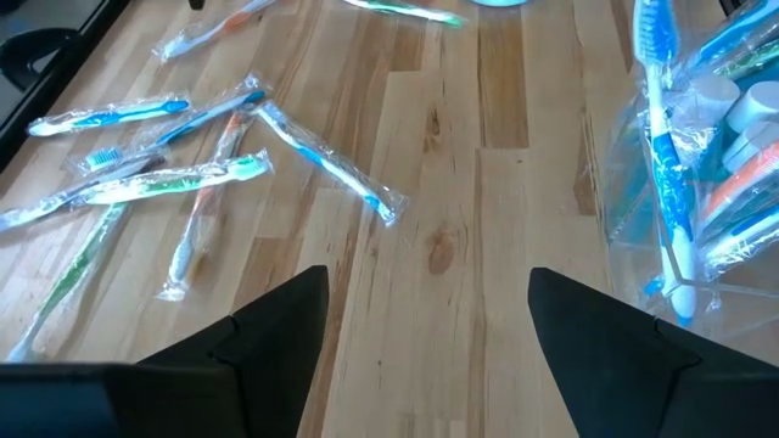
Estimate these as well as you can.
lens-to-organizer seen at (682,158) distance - 18.9 cm
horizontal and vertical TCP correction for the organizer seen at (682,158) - right 13.0 cm, up 2.0 cm
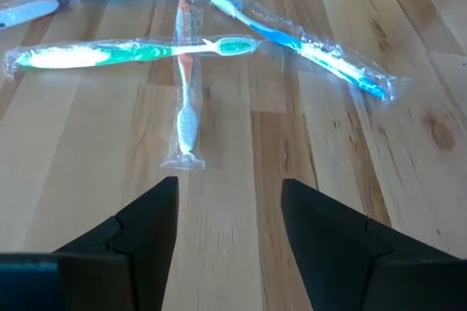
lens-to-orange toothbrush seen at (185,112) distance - 21.5 cm
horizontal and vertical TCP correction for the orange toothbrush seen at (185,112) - left 2.2 cm, up 0.2 cm
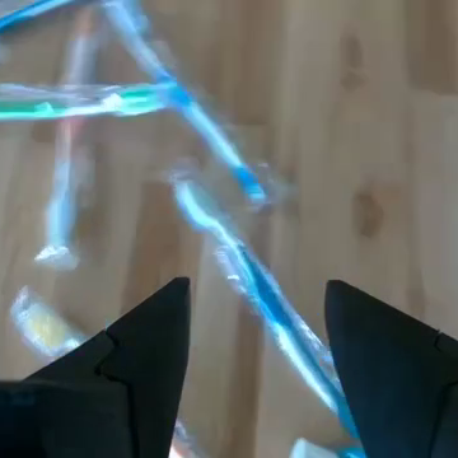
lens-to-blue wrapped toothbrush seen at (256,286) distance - 25.6 cm
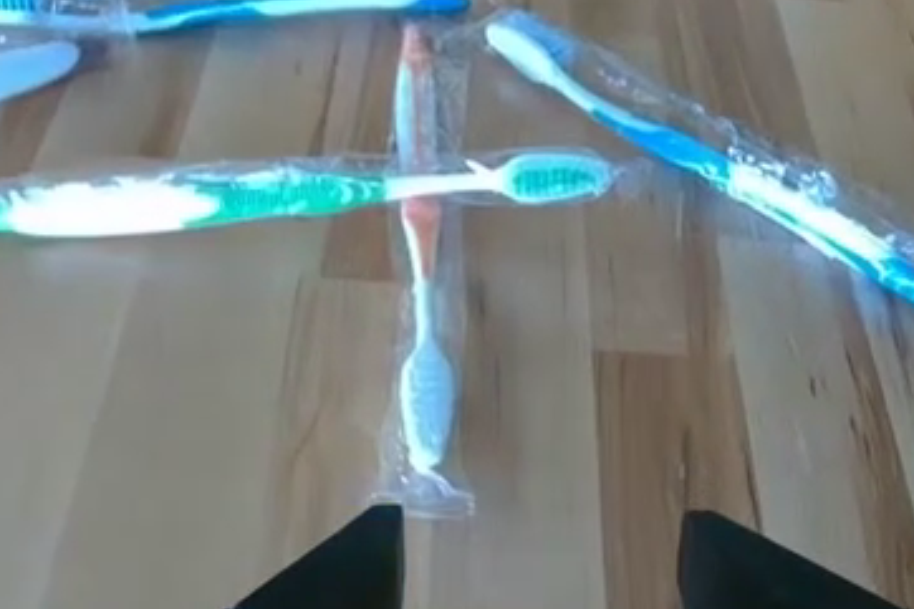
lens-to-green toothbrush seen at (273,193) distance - 24.2 cm
